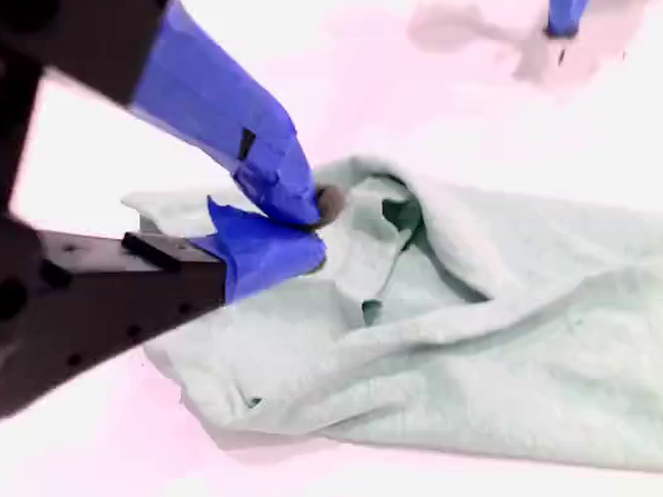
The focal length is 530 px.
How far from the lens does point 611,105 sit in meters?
0.21

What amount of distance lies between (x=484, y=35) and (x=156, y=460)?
251 millimetres

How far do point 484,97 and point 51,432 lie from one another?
0.779 feet

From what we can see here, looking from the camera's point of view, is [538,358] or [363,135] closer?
[538,358]

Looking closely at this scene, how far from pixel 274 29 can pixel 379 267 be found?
0.21m

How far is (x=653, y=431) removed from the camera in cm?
14.7

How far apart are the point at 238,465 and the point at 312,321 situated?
0.06 metres

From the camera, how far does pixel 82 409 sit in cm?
22.6

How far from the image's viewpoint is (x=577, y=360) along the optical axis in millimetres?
161

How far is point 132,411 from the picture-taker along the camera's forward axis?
0.22m

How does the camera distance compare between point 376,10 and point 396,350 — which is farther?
point 376,10

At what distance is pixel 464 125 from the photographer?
238 millimetres

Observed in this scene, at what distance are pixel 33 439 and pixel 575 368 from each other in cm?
20.5

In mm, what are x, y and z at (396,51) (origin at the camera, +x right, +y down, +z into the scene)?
(35, -114, 281)

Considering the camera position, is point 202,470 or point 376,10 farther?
point 376,10

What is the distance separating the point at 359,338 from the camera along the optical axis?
176 mm

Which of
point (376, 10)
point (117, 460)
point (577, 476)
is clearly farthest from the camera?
point (376, 10)

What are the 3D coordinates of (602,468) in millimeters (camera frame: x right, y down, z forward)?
(77, 69, 150)

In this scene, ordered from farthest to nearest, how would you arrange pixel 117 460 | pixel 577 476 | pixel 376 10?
pixel 376 10 → pixel 117 460 → pixel 577 476

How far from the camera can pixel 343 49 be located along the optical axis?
29.8cm

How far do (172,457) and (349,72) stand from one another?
8.44 inches

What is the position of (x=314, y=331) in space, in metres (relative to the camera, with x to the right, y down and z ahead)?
(-0.006, 0.034, 0.196)

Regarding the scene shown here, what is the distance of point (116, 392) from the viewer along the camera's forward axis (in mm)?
224
